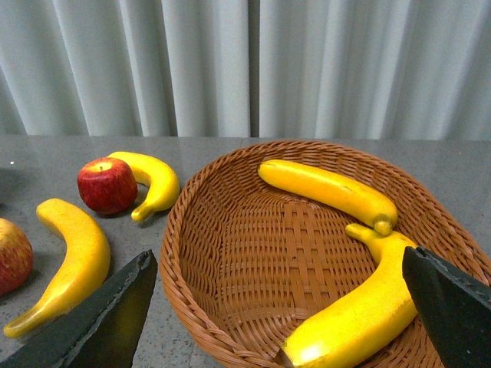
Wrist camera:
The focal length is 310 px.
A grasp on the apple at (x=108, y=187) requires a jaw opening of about 6.6 centimeters.
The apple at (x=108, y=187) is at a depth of 36.3 centimeters.
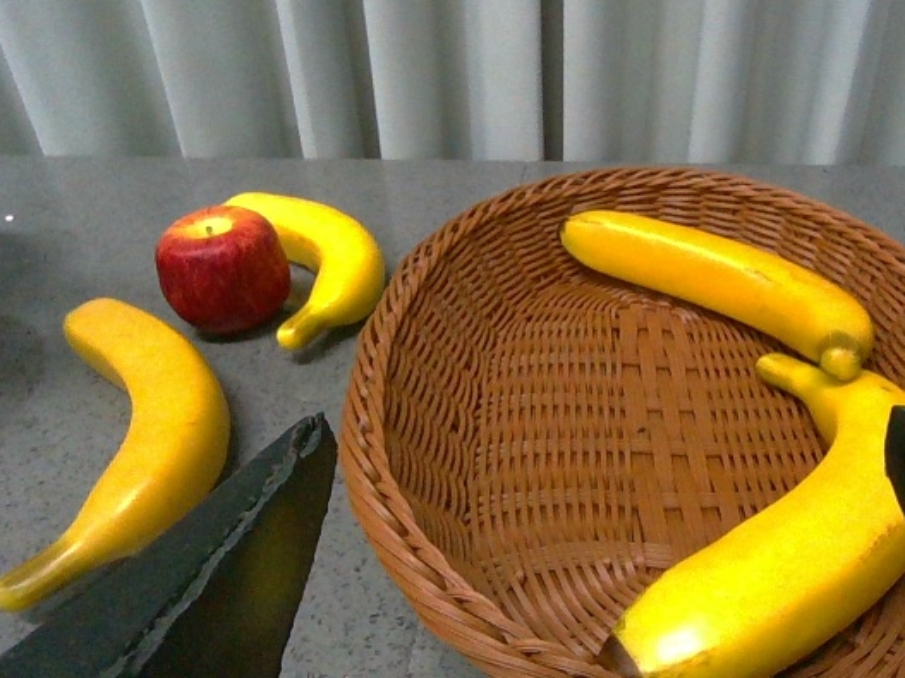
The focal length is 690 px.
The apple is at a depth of 36.1 centimeters.
